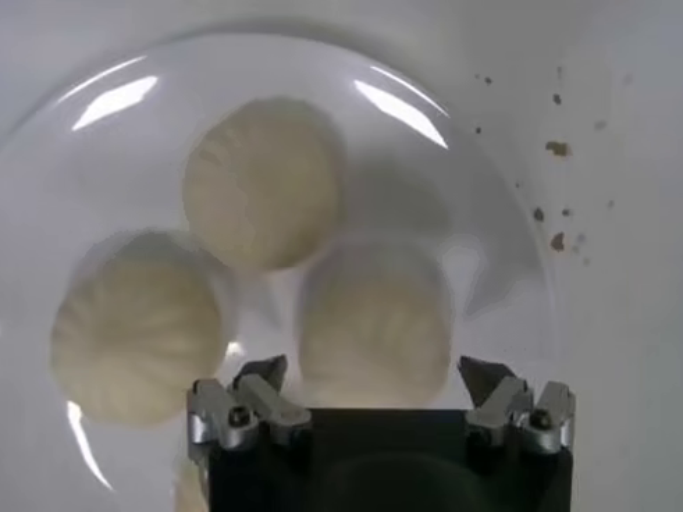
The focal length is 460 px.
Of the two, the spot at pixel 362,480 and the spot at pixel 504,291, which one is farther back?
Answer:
spot at pixel 504,291
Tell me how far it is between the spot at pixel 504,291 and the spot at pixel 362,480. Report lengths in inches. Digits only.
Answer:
5.7
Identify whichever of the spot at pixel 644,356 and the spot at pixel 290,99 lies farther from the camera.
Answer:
spot at pixel 644,356
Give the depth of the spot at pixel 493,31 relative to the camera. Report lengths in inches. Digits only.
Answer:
10.3
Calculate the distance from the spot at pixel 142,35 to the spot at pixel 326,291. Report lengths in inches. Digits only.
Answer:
6.7
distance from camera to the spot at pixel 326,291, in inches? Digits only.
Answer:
9.7
